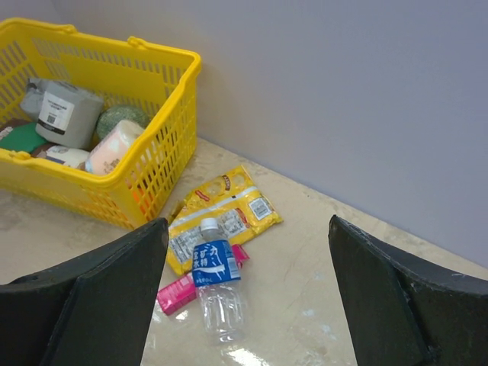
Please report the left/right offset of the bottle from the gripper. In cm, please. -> left 5.4 cm
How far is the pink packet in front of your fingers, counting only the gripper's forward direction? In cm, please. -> 10.1 cm
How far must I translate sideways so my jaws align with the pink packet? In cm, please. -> left 12.9 cm
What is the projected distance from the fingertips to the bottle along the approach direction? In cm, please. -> 12.7 cm
